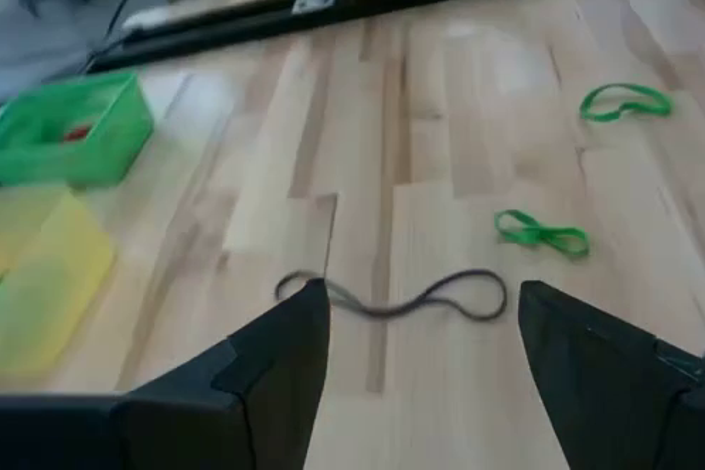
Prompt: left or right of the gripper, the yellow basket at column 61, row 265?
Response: left

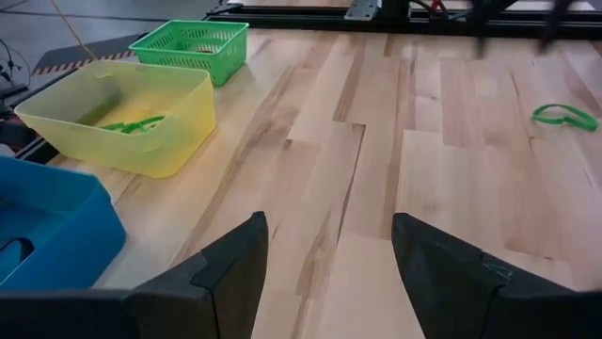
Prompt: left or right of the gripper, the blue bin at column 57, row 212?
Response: left

